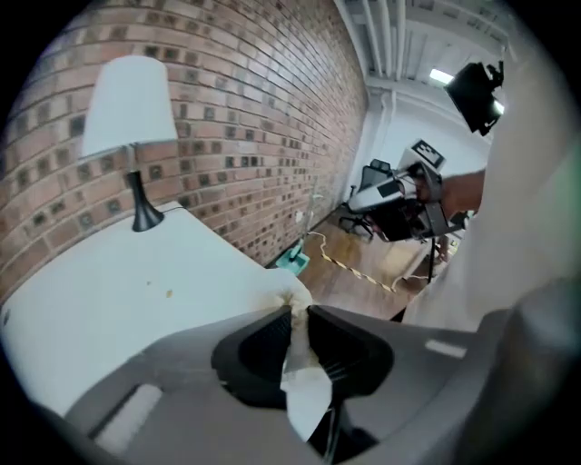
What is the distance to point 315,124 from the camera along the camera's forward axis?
0.880 metres

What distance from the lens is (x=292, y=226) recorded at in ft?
4.226

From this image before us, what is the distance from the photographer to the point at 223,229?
62.8 centimetres

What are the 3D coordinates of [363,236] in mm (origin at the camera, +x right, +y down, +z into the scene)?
(1074, -18, 2022)

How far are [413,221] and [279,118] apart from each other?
78.1 centimetres

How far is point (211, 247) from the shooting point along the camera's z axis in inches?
9.47

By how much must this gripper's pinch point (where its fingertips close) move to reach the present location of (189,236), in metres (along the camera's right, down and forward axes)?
(-0.234, -0.056, 0.143)

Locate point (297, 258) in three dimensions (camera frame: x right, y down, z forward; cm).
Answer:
(2.4, 19.9, 130.9)

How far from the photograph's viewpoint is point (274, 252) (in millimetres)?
1194

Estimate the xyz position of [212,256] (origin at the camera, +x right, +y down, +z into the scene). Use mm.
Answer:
(-146, 34, 224)

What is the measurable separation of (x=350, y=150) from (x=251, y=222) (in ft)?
7.145

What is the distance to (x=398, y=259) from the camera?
65.72 inches

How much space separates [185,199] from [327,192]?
5.475 feet

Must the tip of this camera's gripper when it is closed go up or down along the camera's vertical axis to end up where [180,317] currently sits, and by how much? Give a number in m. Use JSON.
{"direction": "down", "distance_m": 0.047}

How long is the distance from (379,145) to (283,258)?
2.716 metres

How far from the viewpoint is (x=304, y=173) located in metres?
1.069

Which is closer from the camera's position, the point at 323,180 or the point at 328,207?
the point at 323,180

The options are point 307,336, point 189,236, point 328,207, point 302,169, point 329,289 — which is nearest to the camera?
point 307,336

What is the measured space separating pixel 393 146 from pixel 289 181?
249.5 cm

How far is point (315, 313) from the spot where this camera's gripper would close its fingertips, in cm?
1.5

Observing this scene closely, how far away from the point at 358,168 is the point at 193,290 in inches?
126.33

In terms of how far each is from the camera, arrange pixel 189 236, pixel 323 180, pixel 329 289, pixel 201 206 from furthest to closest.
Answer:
1. pixel 323 180
2. pixel 329 289
3. pixel 201 206
4. pixel 189 236

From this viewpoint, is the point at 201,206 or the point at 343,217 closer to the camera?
the point at 201,206

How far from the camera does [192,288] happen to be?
0.543ft

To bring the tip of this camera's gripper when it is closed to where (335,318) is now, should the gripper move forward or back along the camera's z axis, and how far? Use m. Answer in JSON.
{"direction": "back", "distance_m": 0.027}

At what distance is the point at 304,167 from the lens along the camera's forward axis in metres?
1.025

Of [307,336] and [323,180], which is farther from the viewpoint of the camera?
[323,180]
